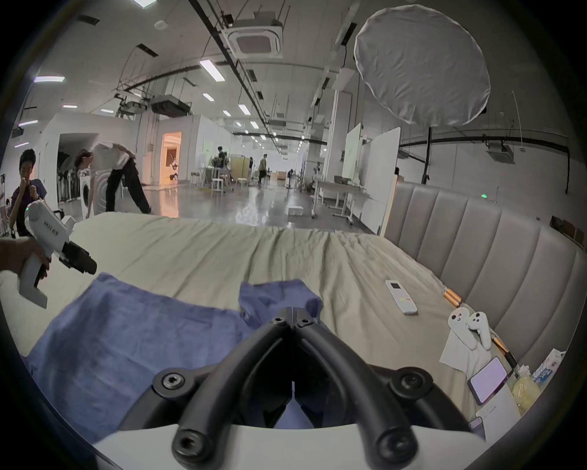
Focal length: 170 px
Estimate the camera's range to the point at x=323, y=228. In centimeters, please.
about 276.8 centimeters

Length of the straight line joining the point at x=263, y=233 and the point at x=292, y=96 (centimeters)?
about 778.2 centimeters

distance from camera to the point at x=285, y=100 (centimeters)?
about 608.5 centimeters

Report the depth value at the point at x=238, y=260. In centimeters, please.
about 52.0 centimeters

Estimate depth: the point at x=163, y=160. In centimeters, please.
about 547.1 centimeters

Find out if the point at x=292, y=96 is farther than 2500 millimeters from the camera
yes

